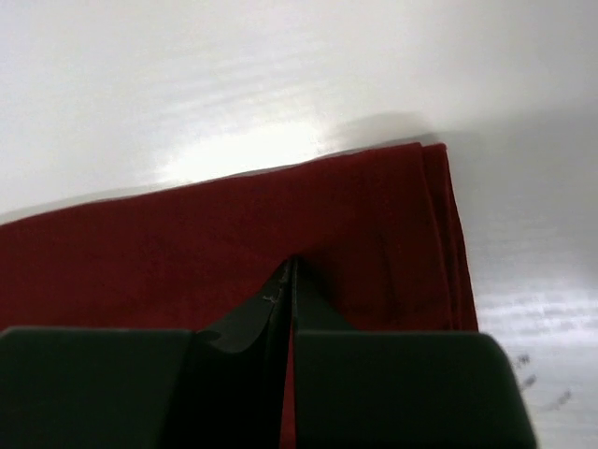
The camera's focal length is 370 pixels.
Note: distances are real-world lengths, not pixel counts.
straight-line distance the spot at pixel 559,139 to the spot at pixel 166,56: 5.6 in
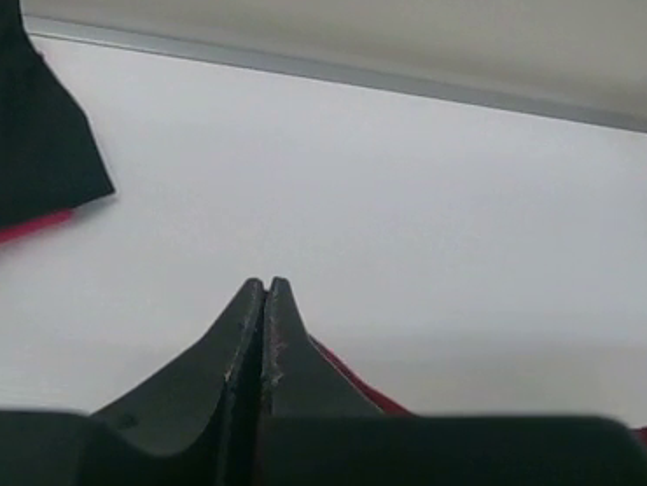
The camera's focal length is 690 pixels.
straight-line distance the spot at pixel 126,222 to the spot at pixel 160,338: 4.1 in
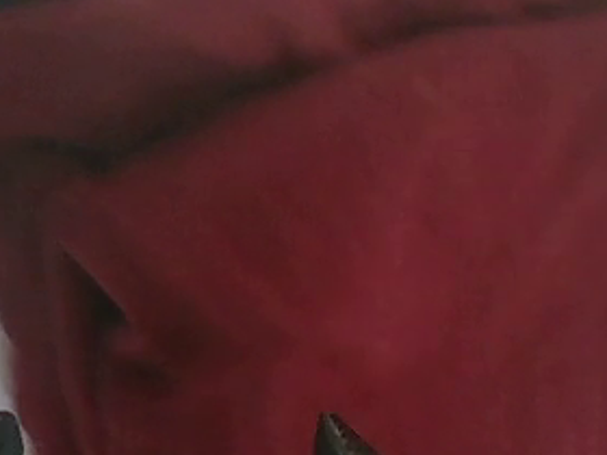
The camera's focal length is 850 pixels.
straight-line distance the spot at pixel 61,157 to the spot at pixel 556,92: 4.9 in
